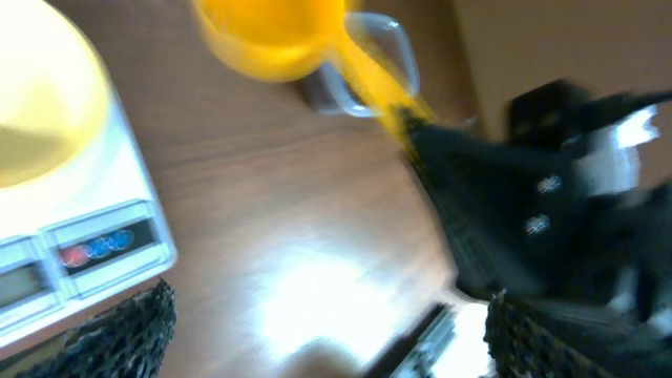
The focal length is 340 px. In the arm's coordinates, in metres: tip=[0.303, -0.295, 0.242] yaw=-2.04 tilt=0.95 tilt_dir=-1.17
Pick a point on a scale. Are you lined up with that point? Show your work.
Scale: at (87, 246)
Spot straight below the gripper: (133, 276)
Gap right in the picture ≈ -0.034 m
Gap up in the picture ≈ 0.023 m
Picture right, in the arm's axes = (cos(yaw), sin(yaw)) = (cos(-2.04), sin(-2.04)) = (-0.452, -0.892)
Picture up, in the arm's axes = (-sin(yaw), cos(yaw)) = (0.892, -0.452)
Move = gap right × picture right + gap up × picture up = -0.034 × (-0.452, -0.892) + 0.023 × (0.892, -0.452) = (0.036, 0.020) m
Goal = tip + move = (0.303, -0.295) + (0.036, 0.020) = (0.339, -0.275) m
Distance to move = √(0.036² + 0.020²) = 0.041 m
Lined up (within 0.02 m)? 0.041 ≥ 0.02, so no
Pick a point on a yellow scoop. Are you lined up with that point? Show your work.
Yellow scoop: at (274, 37)
Spot straight below the gripper: (133, 276)
Gap right in the picture ≈ -0.009 m (measured in the arm's xy plane; from this camera angle, the point appears right of the landing spot)
Gap up in the picture ≈ 0.097 m
Picture right, in the arm's axes = (cos(yaw), sin(yaw)) = (cos(-2.04), sin(-2.04)) = (-0.452, -0.892)
Picture up, in the arm's axes = (-sin(yaw), cos(yaw)) = (0.892, -0.452)
Move = gap right × picture right + gap up × picture up = -0.009 × (-0.452, -0.892) + 0.097 × (0.892, -0.452) = (0.091, -0.036) m
Goal = tip + move = (0.303, -0.295) + (0.091, -0.036) = (0.394, -0.331) m
Distance to move = √(0.091² + (-0.036)²) = 0.098 m
Lined up (within 0.02 m)? 0.098 ≥ 0.02, so no
